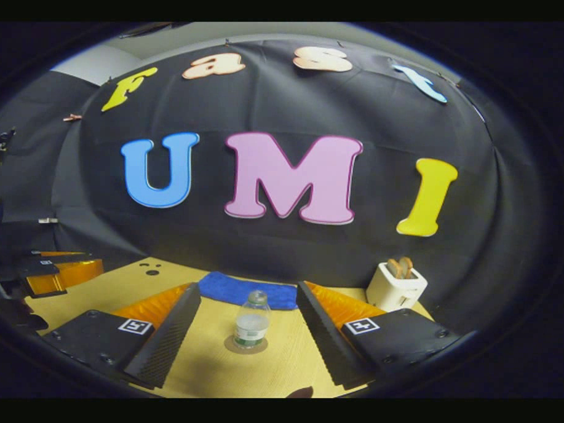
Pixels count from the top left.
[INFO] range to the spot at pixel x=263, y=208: 66.8 centimeters
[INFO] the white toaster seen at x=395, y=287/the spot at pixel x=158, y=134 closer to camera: The white toaster seen at x=395, y=287
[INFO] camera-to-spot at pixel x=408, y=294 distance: 49.0 centimeters
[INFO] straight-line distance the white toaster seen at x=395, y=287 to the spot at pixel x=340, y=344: 60.4 centimeters
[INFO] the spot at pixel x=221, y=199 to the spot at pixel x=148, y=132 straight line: 45.7 centimeters
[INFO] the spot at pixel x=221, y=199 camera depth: 67.8 centimeters
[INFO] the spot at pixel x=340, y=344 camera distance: 6.7 centimeters
